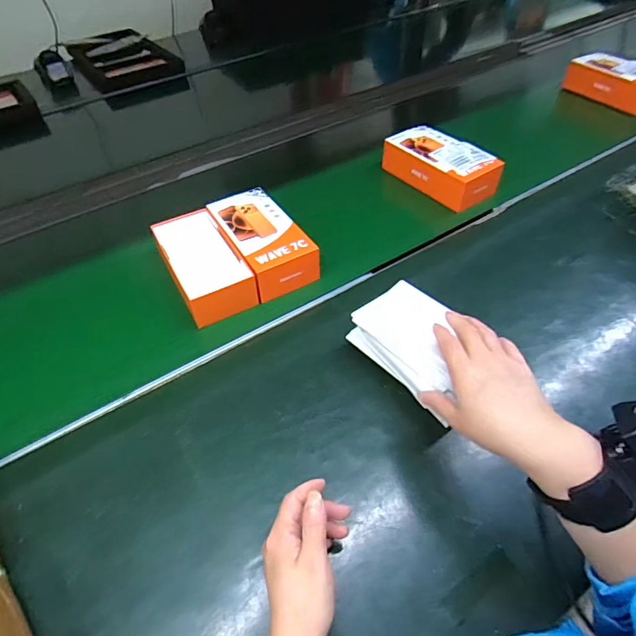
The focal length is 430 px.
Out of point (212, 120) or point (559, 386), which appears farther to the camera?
point (212, 120)

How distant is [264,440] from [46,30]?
1.27 m

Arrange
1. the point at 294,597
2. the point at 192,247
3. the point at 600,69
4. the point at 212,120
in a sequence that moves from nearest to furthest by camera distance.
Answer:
the point at 294,597 < the point at 192,247 < the point at 600,69 < the point at 212,120

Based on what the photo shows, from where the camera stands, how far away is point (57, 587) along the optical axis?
0.37 m

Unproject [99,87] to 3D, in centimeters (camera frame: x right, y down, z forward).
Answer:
(-58.1, -61.1, 111.8)

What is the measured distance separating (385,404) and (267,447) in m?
0.13

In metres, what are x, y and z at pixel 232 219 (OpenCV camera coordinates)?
(-0.124, -0.141, 0.614)

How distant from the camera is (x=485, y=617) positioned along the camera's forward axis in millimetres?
367

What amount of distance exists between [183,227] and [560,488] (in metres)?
0.53

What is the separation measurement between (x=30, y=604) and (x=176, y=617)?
0.13 meters

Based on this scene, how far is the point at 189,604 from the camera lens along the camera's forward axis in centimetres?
37.0

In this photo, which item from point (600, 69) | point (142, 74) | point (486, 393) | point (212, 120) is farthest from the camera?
point (212, 120)

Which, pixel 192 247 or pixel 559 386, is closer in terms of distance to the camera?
pixel 559 386

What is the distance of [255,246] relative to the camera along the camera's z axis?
0.57 metres

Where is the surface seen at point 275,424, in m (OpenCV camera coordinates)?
(-0.047, 0.116, 0.469)

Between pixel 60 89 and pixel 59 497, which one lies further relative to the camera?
pixel 60 89

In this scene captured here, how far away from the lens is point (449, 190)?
0.69 m

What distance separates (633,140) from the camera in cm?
80.4

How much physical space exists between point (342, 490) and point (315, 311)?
23.0cm

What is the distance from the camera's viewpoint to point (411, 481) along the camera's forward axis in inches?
16.86

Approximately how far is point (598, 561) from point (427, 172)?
570mm

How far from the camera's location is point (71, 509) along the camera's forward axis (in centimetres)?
41.0

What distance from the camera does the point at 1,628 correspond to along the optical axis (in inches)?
12.18
